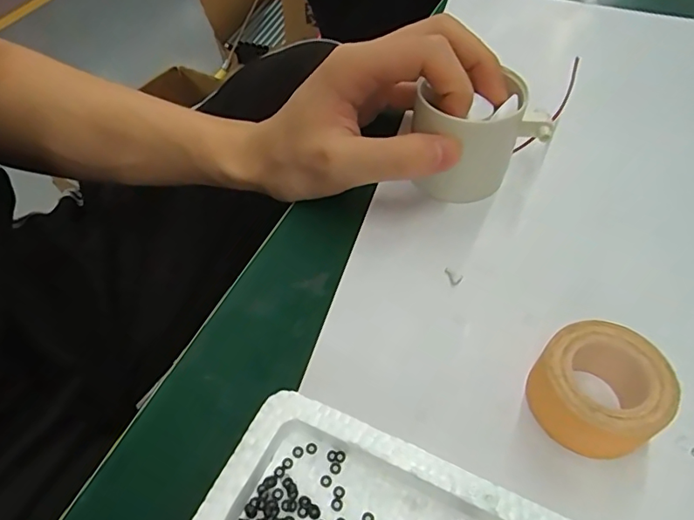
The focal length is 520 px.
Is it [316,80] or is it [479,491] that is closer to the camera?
[479,491]

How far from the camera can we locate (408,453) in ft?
0.56

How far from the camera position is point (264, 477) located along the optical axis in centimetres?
17.5

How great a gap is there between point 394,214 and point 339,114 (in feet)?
0.19

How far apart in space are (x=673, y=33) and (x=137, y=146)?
0.38 m

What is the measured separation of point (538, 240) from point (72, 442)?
0.33 m

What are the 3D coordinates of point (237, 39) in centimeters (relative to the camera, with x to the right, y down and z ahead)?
(-34.7, -69.8, 162.0)

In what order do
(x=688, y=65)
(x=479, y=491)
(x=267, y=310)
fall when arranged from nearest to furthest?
1. (x=479, y=491)
2. (x=267, y=310)
3. (x=688, y=65)

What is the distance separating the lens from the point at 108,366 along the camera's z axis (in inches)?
14.64

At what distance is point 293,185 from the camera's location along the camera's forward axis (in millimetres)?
272

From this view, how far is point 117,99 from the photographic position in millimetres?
315

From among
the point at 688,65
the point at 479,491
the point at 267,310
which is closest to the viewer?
the point at 479,491

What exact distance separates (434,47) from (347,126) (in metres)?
0.05

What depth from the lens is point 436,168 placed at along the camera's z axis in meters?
0.24

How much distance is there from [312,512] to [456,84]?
188mm

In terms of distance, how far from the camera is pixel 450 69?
0.24 metres

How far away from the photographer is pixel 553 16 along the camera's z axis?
0.39m

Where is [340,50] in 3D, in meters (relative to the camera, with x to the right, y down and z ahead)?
(-0.004, -0.103, 0.254)

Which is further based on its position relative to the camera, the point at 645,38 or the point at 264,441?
the point at 645,38

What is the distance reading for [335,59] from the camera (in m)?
0.25

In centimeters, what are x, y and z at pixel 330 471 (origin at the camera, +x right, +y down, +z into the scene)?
(-0.6, 7.3, 17.7)

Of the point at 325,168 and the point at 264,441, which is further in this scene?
the point at 325,168

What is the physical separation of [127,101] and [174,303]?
6.11 inches
